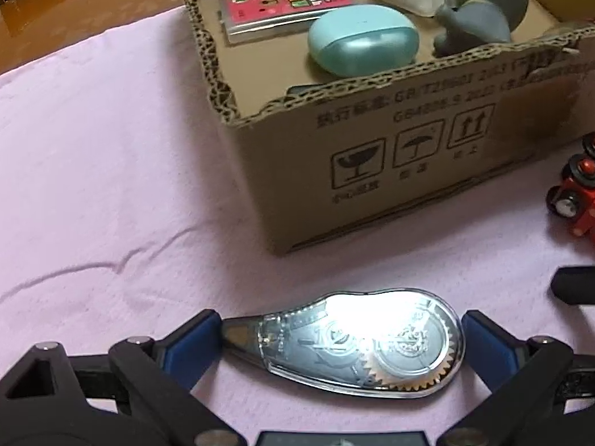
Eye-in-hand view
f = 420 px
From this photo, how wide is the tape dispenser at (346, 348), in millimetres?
36 millimetres
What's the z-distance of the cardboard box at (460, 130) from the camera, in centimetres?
15.3 centimetres
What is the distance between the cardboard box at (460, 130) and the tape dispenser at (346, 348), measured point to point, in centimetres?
8.9 centimetres
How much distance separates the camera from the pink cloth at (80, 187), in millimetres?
192 millimetres
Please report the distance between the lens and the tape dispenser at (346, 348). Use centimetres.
13.6 centimetres
